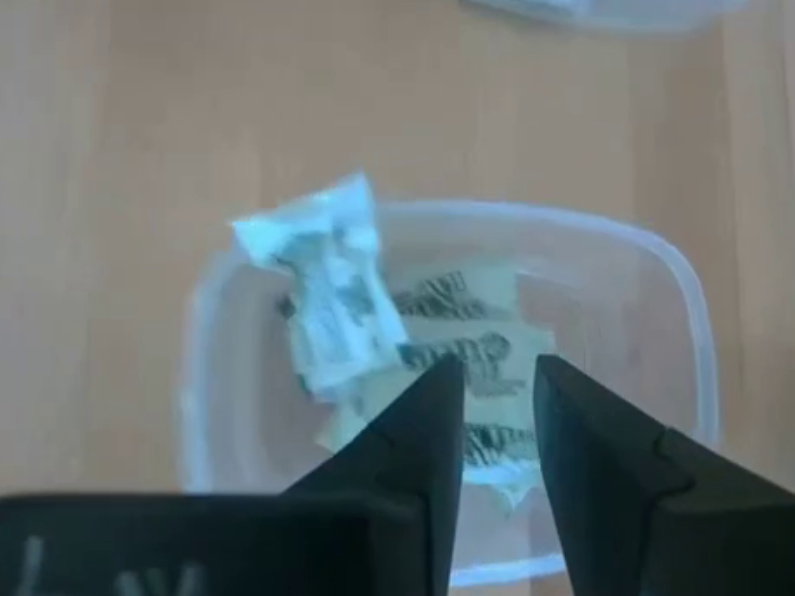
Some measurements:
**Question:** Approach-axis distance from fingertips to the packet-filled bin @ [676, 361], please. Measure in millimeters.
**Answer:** Approx. 100 mm

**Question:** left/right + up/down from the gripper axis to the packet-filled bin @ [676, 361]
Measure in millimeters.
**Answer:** 79 mm right; 44 mm down

